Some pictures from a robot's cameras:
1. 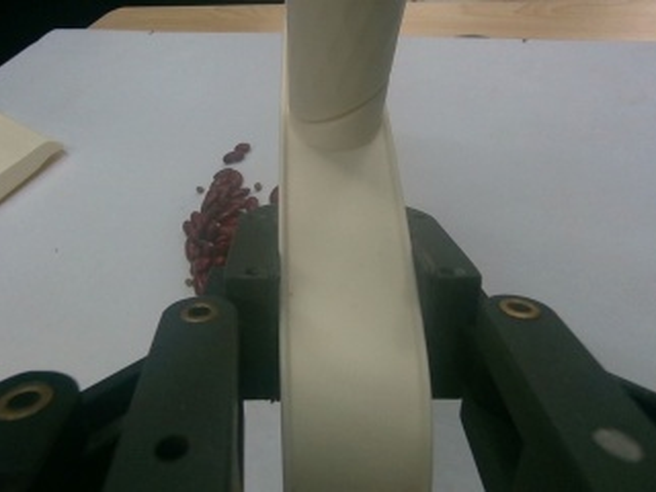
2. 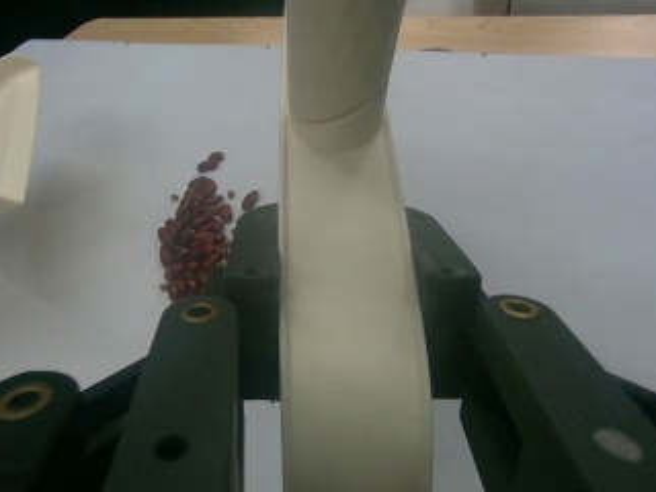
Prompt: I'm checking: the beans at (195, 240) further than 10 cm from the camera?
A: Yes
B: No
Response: A

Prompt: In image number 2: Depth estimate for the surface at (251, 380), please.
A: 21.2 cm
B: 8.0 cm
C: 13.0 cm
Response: B

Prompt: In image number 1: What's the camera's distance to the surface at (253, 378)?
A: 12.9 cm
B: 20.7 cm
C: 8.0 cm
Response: C

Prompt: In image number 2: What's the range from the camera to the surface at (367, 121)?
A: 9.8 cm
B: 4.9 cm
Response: A

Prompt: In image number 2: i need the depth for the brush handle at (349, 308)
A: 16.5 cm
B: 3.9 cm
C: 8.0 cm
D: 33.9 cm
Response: C

